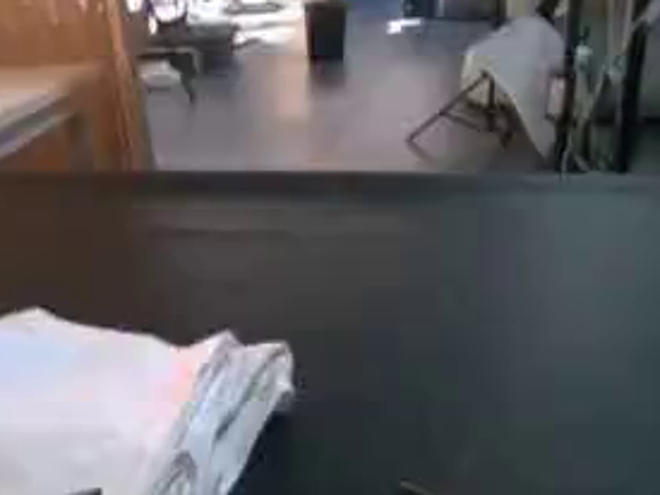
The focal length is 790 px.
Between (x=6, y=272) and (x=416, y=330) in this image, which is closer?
(x=416, y=330)

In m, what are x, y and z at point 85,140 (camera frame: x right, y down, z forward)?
(-0.446, -0.194, 1.395)

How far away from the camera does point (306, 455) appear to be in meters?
0.353

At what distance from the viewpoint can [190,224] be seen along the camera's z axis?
62.4 cm

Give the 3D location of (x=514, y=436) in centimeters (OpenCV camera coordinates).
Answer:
(8.2, 8.6, 36.3)

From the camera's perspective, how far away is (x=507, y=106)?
3904mm

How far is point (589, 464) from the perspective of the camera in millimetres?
345

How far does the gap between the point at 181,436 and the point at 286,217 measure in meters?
0.336

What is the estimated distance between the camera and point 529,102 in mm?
3620

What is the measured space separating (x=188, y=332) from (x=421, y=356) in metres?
0.137

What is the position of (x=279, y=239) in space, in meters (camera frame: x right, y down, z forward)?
(-0.039, -0.006, 0.589)

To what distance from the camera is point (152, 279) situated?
0.531 metres

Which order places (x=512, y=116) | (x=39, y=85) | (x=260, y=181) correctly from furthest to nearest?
(x=512, y=116)
(x=39, y=85)
(x=260, y=181)

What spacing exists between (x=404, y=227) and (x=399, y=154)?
2.951 meters

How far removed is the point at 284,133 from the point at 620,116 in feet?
5.927

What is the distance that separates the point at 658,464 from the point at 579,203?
0.310 metres

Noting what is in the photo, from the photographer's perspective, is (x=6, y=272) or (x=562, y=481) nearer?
(x=562, y=481)

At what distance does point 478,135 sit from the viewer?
3.783 m

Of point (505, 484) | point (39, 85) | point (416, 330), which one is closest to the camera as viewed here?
point (505, 484)

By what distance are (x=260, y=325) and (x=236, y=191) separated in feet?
0.810

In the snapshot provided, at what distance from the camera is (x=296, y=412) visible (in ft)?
1.259

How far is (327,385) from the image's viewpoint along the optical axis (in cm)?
40.7

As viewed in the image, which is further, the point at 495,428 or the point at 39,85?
the point at 39,85
